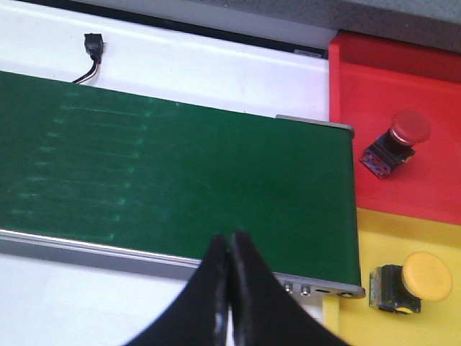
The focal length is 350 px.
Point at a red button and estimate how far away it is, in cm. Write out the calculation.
Position in the image: (403, 133)
Endpoints: (404, 145), (416, 112)
Size in pixels = sqrt((416 - 404)^2 + (145 - 112)^2) = 35 px
Real size: about 3.7 cm
Distance from the camera = focal length * real size / size in pixels = 350 * 3.7 / 35 = 37.0 cm
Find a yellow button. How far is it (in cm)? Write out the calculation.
Position in the image: (421, 277)
Endpoints: (402, 276), (451, 276)
Size in pixels = 451 - 402 = 49 px
Real size: about 3.8 cm
Distance from the camera = focal length * real size / size in pixels = 350 * 3.8 / 49 = 27.1 cm
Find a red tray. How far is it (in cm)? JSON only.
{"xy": [425, 79], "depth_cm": 49.3}
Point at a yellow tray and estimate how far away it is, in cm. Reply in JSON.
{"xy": [432, 238], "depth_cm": 36.5}
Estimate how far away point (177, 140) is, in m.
0.321
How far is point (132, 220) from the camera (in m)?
0.279
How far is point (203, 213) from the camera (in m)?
0.289
